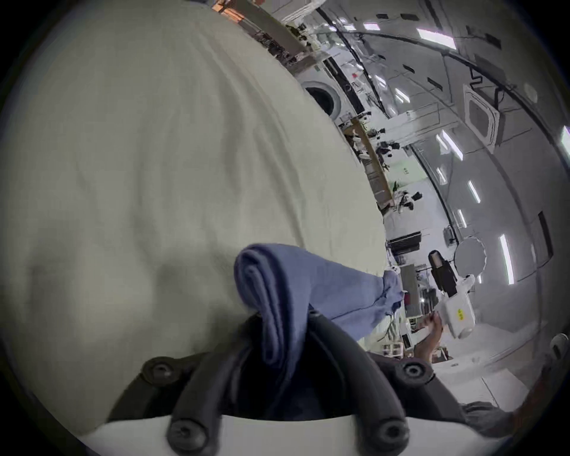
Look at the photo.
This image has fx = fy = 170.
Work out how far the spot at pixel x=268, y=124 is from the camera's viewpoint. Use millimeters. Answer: 224 mm.
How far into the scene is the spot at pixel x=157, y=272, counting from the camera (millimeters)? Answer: 80 mm.
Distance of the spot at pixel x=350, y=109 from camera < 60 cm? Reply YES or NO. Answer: NO.
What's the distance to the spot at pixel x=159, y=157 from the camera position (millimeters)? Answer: 92 mm.
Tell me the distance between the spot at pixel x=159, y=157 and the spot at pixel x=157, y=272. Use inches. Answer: 3.1 in.
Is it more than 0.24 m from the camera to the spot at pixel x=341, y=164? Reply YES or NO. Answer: YES.
